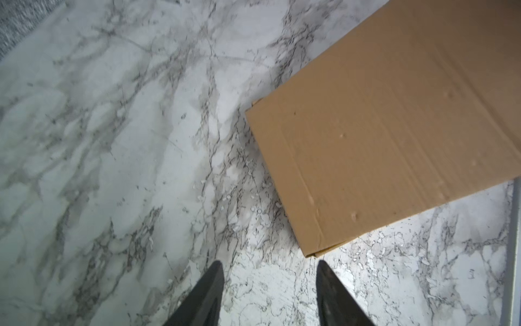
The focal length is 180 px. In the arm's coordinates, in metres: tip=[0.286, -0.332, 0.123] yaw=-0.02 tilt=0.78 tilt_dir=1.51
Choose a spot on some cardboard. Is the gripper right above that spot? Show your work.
Cardboard: at (388, 131)
Going straight down, the gripper lands at: (263, 248)
Offset right in the picture ~ 0.091 m
Offset up in the picture ~ 0.082 m
Picture right, in the arm's axes = (cos(yaw), sin(yaw)) = (cos(-0.02), sin(-0.02)) = (1.000, -0.020)
Picture up, in the arm's axes = (-sin(yaw), cos(yaw)) = (0.020, 1.000)
Move = offset right * picture right + offset up * picture up = 0.091 * (1.000, -0.020) + 0.082 * (0.020, 1.000) = (0.093, 0.080) m
Goal = tip + move = (0.286, -0.332) + (0.093, 0.080) = (0.379, -0.252) m
Distance to move = sqrt(0.093**2 + 0.080**2) = 0.123 m
Lined up (within 0.02 m)? 0.123 >= 0.02, so no
